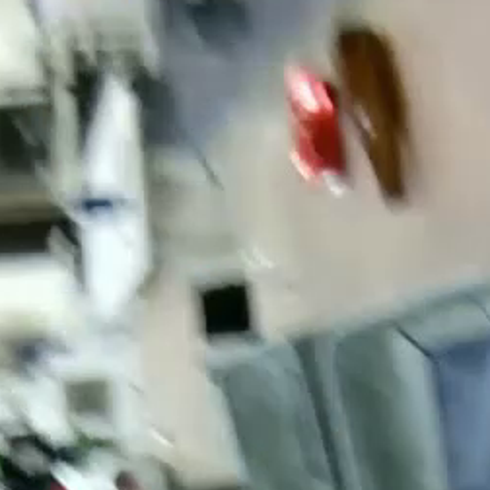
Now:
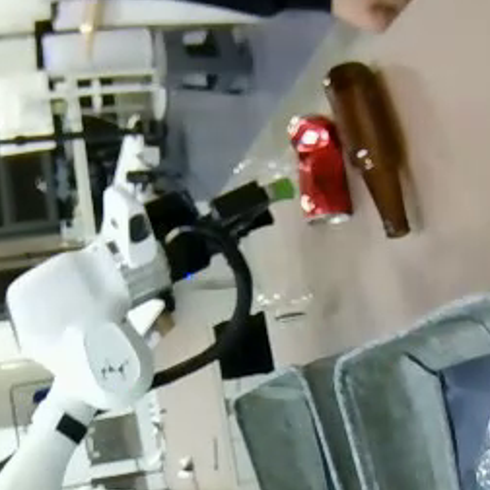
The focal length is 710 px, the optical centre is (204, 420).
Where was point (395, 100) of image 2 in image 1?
[402, 68]
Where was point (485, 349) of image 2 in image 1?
[482, 332]
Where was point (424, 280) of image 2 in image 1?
[421, 257]
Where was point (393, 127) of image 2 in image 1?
[397, 96]
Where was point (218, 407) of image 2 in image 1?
[201, 374]
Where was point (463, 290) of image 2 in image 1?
[461, 269]
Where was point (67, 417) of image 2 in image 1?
moved
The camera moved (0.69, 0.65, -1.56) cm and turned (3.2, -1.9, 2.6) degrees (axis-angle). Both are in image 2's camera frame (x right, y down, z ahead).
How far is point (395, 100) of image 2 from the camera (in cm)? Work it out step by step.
In image 1: (402, 68)
Lens distortion: too large to triangulate
Depth ≈ 66.0 cm
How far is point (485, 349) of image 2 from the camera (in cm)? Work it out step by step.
In image 1: (482, 332)
Lens distortion: too large to triangulate
Depth ≈ 58.3 cm
